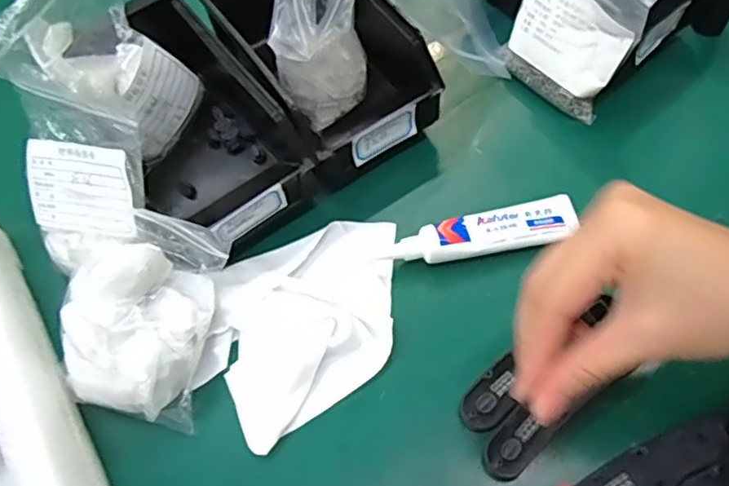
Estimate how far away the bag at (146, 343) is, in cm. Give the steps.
Edge pixels: (148, 243), (148, 421)
True size ≈ 10.5 cm
Size in the image = 421 - 243 = 178 px
Focal length ≈ 610 px
Depth = focal length * true size / size in the image = 610 * 10.5 / 178 = 36.0 cm
